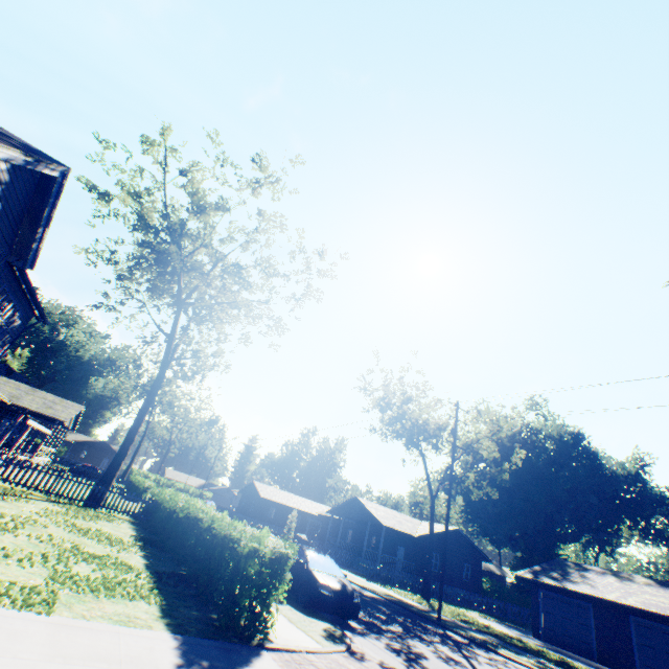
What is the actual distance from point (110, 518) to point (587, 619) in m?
30.0

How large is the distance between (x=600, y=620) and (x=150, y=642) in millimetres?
28961

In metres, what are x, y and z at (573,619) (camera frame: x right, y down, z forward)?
(16.17, 19.28, 22.64)

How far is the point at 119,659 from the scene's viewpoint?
4.78 meters

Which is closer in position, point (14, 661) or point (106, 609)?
point (14, 661)

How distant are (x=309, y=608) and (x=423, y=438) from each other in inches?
974

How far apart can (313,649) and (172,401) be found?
2564 inches

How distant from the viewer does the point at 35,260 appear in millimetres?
10906

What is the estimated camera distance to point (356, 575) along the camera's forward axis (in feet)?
92.4

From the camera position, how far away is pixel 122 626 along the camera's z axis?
19.0ft

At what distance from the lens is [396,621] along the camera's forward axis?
1391 cm

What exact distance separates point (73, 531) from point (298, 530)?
52.7 metres

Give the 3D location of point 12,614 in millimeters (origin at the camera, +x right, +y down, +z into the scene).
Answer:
(-4881, 4232, 5062)

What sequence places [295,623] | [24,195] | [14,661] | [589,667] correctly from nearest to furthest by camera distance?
[14,661] < [295,623] < [24,195] < [589,667]

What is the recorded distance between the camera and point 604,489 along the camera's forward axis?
46.6 meters

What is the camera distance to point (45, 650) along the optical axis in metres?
4.43

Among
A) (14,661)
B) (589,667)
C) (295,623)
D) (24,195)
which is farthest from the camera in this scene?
(589,667)

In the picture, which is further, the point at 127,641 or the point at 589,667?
the point at 589,667

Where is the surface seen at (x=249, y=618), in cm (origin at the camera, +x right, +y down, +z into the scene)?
(-171, 570, 672)

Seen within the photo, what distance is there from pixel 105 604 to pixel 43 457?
36.5 meters

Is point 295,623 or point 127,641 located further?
point 295,623

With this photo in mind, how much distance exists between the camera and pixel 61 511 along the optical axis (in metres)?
14.6

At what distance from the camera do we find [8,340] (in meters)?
13.6
